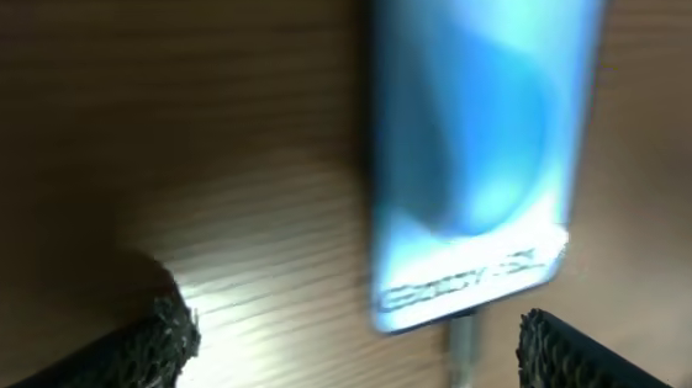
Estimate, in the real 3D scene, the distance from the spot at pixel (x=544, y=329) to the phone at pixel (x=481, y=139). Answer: Around 5.1 cm.
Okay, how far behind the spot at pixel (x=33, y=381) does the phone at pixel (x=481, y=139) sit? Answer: 4.7 cm behind.
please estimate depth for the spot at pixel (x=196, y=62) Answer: Estimated at 7.9 cm.
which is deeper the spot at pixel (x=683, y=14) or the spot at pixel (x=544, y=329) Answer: My answer is the spot at pixel (x=683, y=14).
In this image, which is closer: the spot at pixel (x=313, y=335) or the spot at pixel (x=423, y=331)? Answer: The spot at pixel (x=313, y=335) is closer to the camera.
